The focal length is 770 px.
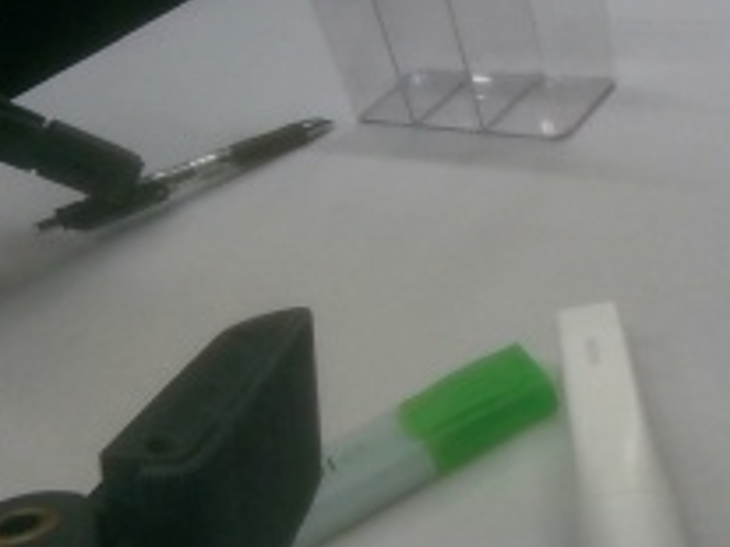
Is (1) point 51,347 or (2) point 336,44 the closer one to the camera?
(1) point 51,347

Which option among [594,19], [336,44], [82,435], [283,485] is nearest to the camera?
[283,485]

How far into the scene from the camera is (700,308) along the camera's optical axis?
22.7 cm

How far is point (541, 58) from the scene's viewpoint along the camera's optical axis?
0.312 meters

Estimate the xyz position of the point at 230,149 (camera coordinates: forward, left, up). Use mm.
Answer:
(407, 65, 62)

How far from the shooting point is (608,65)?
349 millimetres

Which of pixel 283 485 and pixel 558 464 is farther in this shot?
pixel 558 464

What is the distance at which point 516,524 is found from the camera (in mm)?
190

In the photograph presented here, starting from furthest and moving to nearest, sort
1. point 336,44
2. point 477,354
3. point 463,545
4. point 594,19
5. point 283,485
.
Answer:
1. point 336,44
2. point 594,19
3. point 477,354
4. point 463,545
5. point 283,485

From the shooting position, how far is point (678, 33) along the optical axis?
1.250ft

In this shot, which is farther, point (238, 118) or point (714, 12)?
point (238, 118)

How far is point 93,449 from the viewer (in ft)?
0.894

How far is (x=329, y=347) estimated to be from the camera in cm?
27.3

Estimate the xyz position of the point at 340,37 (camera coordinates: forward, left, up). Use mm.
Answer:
(380, 10, 113)

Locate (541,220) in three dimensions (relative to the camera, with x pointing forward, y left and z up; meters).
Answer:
(0.291, -0.069, 0.021)

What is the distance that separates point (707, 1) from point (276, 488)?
0.412 meters

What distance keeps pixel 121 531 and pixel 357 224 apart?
0.268 m

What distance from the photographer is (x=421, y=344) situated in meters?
0.258

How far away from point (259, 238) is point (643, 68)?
20.1cm

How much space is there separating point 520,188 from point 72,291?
0.202 metres

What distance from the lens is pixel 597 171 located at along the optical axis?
12.06 inches

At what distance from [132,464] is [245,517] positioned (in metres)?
0.013
